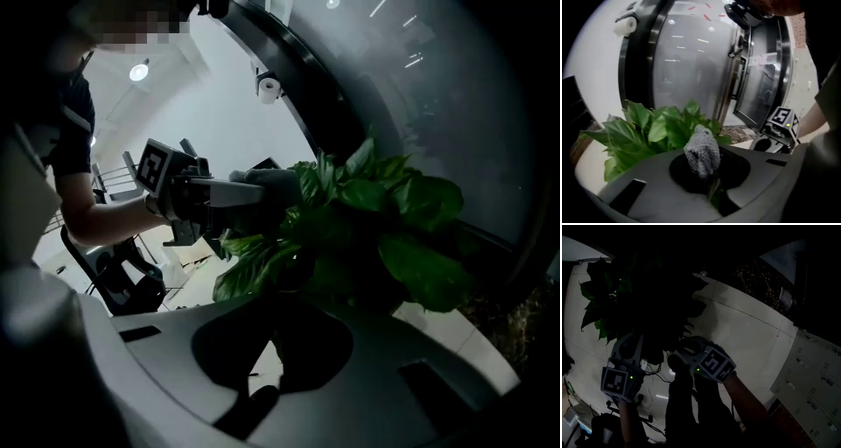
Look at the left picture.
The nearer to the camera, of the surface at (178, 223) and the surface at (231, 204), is the surface at (231, 204).
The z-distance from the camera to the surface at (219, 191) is 6 in.
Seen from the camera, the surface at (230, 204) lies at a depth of 6 in.
